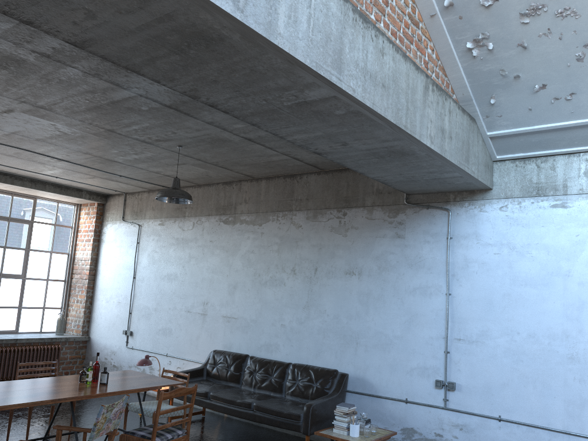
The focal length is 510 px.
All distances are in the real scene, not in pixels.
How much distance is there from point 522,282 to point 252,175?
174 inches

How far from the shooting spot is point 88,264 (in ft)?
36.1

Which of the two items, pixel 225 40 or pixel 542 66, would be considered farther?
pixel 542 66

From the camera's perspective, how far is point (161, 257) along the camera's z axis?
32.1 feet

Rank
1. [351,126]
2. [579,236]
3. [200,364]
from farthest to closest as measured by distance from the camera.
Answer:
[200,364], [579,236], [351,126]

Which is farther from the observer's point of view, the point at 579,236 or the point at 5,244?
the point at 5,244

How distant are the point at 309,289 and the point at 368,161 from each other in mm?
2880

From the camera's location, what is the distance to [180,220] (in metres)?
9.61

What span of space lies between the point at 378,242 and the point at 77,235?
750cm

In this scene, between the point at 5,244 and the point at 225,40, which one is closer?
the point at 225,40

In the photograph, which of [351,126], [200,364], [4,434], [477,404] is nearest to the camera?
[351,126]

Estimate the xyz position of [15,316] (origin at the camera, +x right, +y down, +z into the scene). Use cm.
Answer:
(-572, 196, 1045)

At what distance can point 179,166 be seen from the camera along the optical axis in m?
8.08

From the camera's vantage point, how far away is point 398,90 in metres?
4.18

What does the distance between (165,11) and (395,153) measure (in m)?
2.85

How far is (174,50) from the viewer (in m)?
3.07

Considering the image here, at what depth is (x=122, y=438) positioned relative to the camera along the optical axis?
512cm

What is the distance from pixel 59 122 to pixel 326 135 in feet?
11.9

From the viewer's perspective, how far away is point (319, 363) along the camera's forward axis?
7.27 metres

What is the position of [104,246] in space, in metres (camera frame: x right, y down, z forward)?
(-4.10, 0.55, 11.01)

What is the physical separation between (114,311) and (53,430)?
376cm

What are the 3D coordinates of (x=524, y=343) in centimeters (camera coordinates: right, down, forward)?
(258, 137, 569)

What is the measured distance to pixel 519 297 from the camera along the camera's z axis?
5791 millimetres
